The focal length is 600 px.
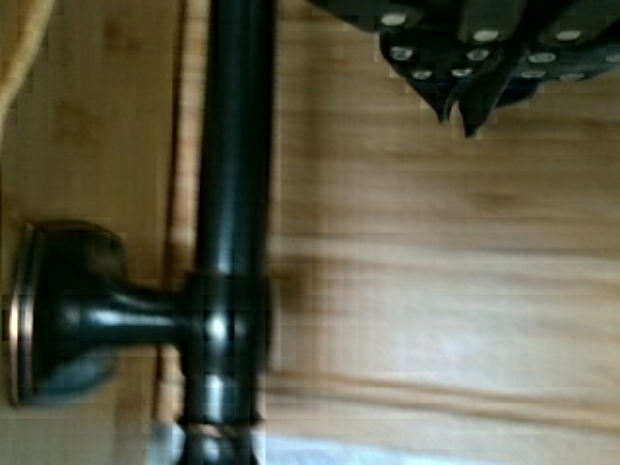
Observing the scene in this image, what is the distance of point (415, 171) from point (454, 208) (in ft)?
0.069

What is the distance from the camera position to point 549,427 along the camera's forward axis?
21.5 cm

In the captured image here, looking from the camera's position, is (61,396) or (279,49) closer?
(61,396)

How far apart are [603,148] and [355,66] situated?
0.331ft

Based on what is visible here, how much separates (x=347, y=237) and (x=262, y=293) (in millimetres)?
72

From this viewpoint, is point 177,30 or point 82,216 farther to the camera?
point 177,30

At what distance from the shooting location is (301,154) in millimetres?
244

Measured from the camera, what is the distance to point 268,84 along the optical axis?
181 mm

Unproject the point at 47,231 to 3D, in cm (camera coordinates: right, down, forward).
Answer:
(-7.4, 0.0, 17.3)

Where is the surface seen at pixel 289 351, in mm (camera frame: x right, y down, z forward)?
(-8, 47, 239)

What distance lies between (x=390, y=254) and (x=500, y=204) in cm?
4.7

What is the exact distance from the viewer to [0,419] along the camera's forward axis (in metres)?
0.160

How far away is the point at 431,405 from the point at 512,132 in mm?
109

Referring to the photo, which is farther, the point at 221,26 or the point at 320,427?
the point at 320,427

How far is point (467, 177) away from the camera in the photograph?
229 millimetres

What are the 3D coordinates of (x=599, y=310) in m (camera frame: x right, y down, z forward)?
(0.106, 0.029, 0.214)

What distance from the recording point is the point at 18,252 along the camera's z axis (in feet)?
0.541

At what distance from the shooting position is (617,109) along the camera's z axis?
0.218 meters

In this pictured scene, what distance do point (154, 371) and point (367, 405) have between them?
0.085 m

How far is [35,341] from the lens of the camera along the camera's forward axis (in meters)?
0.162

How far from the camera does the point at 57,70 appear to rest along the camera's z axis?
17.8 cm
